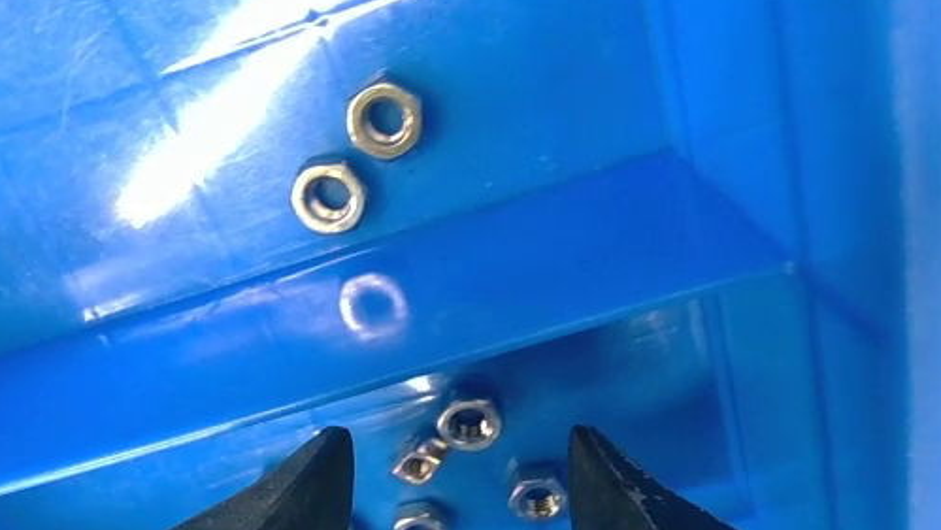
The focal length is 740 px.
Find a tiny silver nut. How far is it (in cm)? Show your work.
Position in the image: (383, 146)
Opposite edges: (384, 82), (384, 159)
Apparent size = 159 − 82 = 77 px
Real size ≈ 1.4 cm
Distance from the camera = focal length × real size ÷ apparent size = 740 × 1.4 ÷ 77 = 13.5 cm
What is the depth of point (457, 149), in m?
0.142
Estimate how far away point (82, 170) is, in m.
0.145
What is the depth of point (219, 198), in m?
0.147
